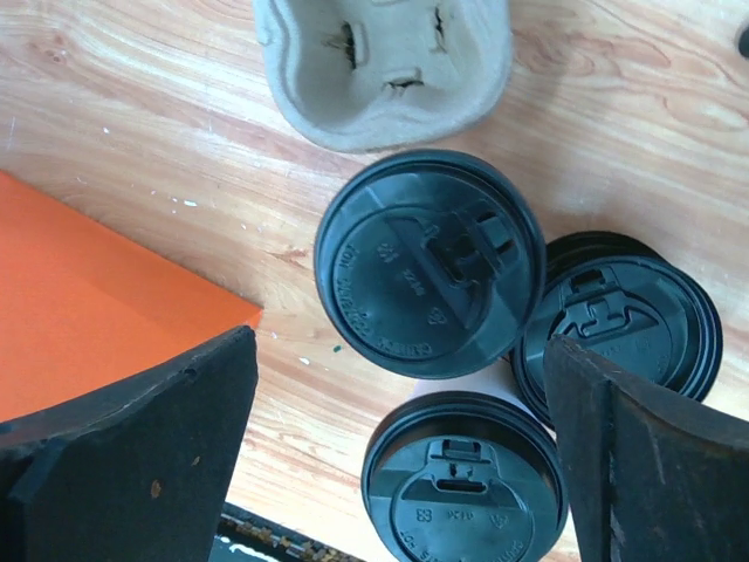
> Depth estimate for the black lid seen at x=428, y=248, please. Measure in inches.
6.7in
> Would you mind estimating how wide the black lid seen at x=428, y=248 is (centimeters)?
8.1cm
